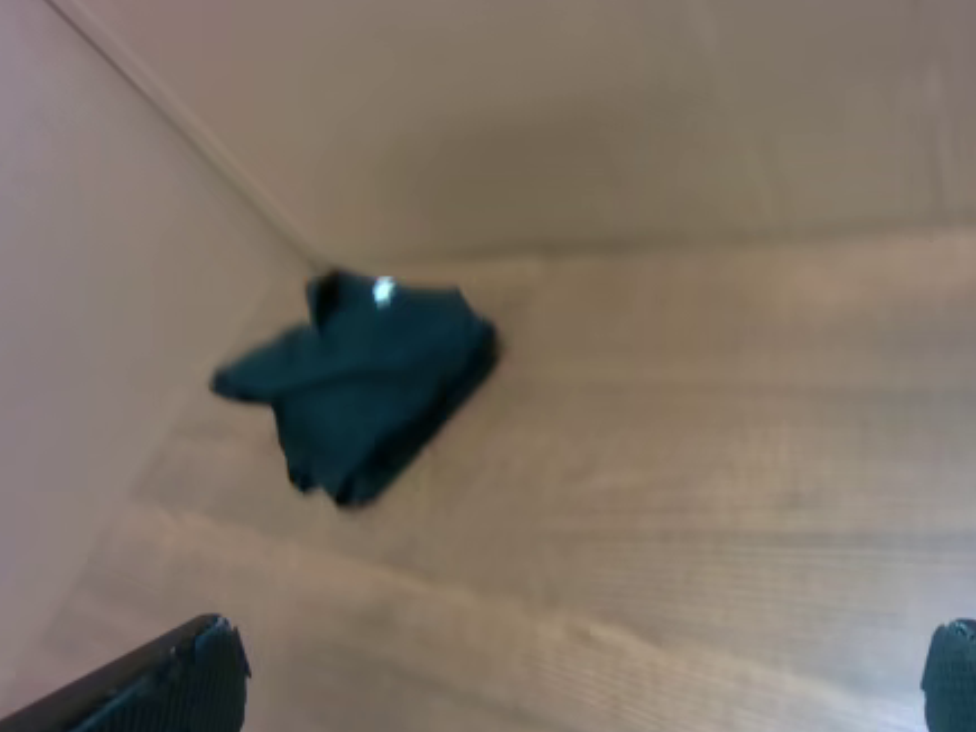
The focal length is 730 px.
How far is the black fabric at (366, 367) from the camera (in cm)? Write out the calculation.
Real span ≈ 23.2 cm
Edges: (284, 446), (448, 290)
Span in the image = √((448 − 284)² + (446 − 290)²) = 226 px
Depth = focal length × real span / span in the image = 730 × 23.2 / 226 = 74.9 cm
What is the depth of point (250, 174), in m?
0.916
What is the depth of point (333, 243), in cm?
98.5
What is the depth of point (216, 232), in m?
1.000
